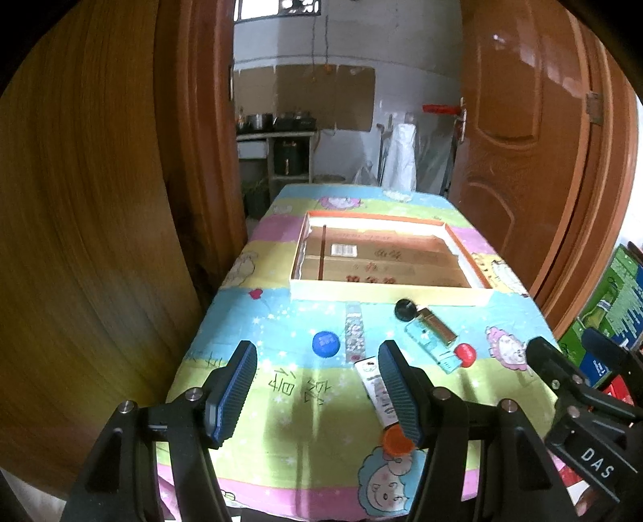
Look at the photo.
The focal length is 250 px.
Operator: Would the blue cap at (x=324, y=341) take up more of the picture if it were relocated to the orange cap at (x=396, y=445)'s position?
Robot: yes
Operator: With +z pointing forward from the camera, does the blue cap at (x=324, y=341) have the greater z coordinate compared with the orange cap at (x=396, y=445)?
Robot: yes
